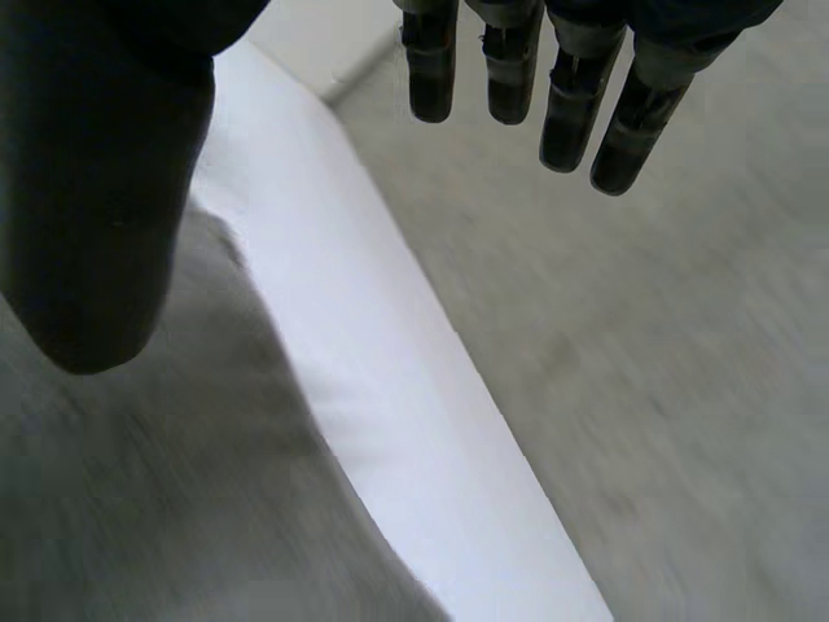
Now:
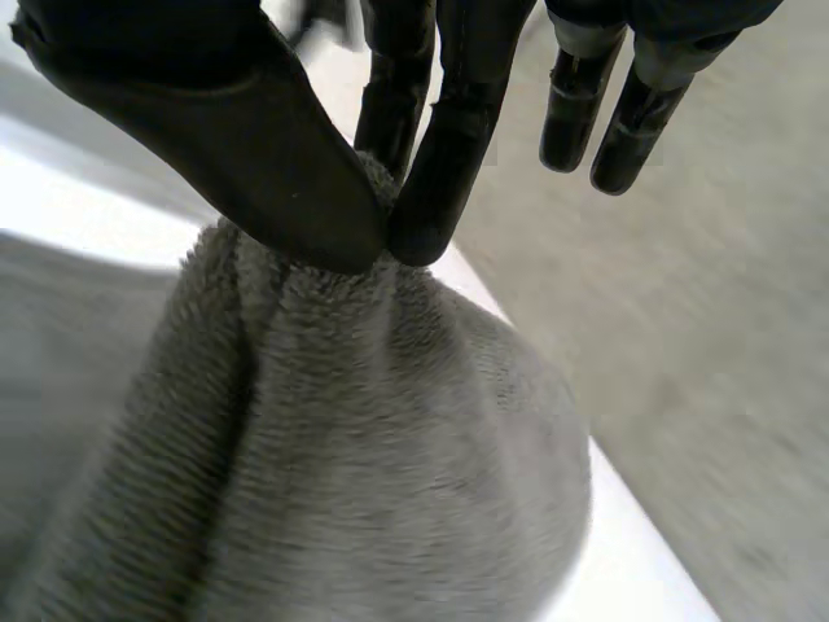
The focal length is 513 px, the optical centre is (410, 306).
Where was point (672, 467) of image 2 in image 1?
[557, 420]
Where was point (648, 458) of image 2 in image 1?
[536, 410]
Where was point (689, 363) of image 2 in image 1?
[584, 324]
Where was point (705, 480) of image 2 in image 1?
[583, 433]
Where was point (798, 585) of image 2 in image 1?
[647, 525]
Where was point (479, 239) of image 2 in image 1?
[401, 186]
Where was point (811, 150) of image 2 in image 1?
[714, 134]
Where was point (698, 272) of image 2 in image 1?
[602, 239]
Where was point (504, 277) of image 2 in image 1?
[421, 227]
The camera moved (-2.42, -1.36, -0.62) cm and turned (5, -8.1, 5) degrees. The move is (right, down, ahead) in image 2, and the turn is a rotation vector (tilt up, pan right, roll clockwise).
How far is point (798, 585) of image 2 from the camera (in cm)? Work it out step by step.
Same point in image 1: (647, 525)
Lens distortion: small
Corrected for the turn = (647, 525) rotated by (-5, 8.1, -5) degrees = (778, 574)
Shift in x = 778 - 798 = -20 px
Pixels from centre = 778 - 410 = 368 px
Depth = (focal length · move right - pixels from centre · move ahead) / shift = (513 · (-2.42) - 368 · (-0.62)) / (-20) = (-1241.46 - (-228.16)) / (-20) = -1013.3 / (-20) = 50.7 cm
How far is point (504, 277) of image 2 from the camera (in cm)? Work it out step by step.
Same point in image 1: (421, 227)
Lens distortion: small
Corrected for the turn = (421, 227) rotated by (-5, 8.1, -5) degrees = (489, 268)
Shift in x = 489 - 504 = -15 px
Pixels from centre = 489 - 410 = 79 px
Depth = (focal length · move right - pixels from centre · move ahead) / shift = (513 · (-2.42) - 79 · (-0.62)) / (-15) = (-1241.46 - (-48.98)) / (-15) = -1192.48 / (-15) = 79.5 cm
